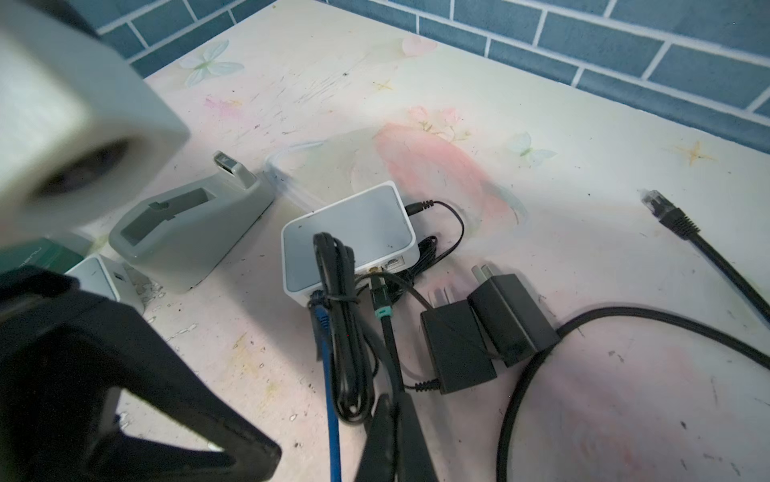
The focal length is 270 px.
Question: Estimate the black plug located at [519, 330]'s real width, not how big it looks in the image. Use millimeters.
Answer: Approx. 37 millimeters.

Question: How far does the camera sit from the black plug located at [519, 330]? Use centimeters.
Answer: Approx. 16.7 centimeters.

